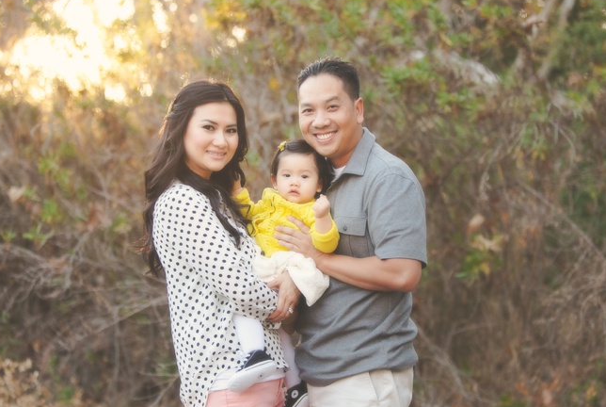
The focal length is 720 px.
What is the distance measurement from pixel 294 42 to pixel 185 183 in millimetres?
2998

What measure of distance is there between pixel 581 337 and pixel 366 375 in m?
3.38

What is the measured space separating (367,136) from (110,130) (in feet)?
12.0

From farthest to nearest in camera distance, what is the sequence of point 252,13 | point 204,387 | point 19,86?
point 19,86, point 252,13, point 204,387

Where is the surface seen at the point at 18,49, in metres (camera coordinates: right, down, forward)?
(-2.54, -1.37, 6.39)

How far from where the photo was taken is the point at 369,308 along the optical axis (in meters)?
2.96

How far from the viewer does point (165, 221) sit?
2788mm

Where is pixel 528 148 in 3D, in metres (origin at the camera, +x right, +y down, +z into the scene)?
(1.77, -0.43, 5.62)

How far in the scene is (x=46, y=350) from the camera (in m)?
6.54

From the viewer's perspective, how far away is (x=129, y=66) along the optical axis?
604 centimetres

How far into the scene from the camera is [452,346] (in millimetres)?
6122

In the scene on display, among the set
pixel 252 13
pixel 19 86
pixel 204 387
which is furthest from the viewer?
pixel 19 86

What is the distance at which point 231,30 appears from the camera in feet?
18.9

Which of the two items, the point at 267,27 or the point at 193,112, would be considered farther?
the point at 267,27

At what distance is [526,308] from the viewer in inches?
232

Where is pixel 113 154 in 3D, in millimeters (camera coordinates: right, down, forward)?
(-1655, -423, 6237)

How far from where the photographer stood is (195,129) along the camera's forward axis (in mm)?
2965

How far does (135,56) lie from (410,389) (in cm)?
401

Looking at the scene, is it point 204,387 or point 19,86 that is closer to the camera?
point 204,387

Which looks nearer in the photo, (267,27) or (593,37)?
(267,27)

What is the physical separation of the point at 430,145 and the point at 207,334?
3.39 meters

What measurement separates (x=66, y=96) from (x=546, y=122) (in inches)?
158

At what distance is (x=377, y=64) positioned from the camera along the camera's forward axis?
5602 mm
